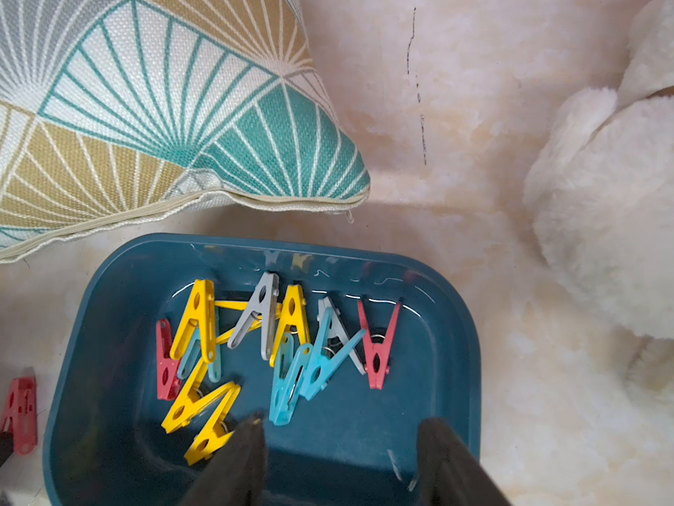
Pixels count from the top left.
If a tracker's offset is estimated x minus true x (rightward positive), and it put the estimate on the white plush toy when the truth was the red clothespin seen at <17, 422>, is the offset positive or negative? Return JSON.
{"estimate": "positive"}

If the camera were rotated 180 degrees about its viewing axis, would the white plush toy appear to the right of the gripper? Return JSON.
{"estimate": "no"}

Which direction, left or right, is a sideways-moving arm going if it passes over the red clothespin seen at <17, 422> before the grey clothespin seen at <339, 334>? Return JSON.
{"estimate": "right"}

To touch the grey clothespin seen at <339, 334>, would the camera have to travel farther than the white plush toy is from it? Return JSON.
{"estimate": "yes"}

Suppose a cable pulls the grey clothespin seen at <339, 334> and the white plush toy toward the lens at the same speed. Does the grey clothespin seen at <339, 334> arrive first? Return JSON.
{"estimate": "no"}

